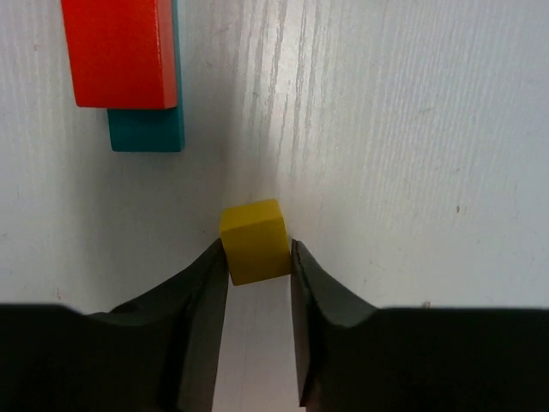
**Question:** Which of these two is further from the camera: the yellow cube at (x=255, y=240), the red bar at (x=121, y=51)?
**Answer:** yellow cube

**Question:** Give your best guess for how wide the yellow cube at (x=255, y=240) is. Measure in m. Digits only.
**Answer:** 0.025

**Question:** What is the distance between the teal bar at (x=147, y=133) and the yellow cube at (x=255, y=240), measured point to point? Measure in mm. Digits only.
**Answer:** 56

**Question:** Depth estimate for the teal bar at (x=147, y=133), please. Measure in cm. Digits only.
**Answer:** 12.2

